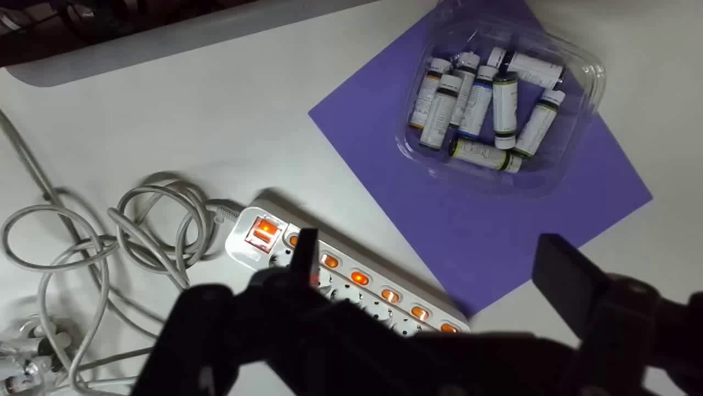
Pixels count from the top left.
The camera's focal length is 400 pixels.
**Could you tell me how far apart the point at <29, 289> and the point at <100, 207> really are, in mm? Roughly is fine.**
160 mm

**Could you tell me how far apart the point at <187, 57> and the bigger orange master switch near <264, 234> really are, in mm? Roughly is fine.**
219 mm

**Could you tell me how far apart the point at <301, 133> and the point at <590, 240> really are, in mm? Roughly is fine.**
371 mm

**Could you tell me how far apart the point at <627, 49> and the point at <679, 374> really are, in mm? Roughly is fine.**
434 mm

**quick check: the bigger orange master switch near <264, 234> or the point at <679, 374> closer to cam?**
the point at <679, 374>

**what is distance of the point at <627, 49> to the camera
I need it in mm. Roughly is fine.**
434 mm

